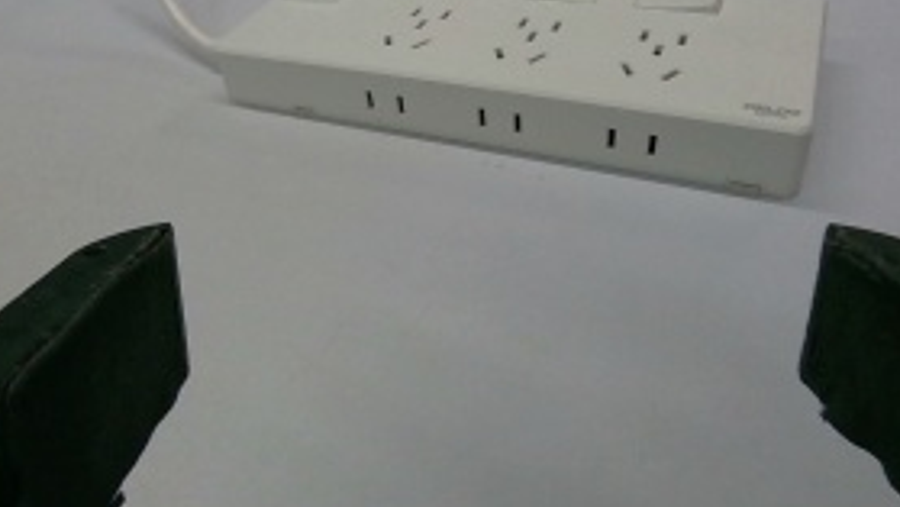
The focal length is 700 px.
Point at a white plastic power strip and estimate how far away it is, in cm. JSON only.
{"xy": [643, 79], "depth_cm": 22.1}
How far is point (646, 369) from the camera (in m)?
0.169
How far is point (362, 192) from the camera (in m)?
0.233
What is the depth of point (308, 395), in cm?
17.5
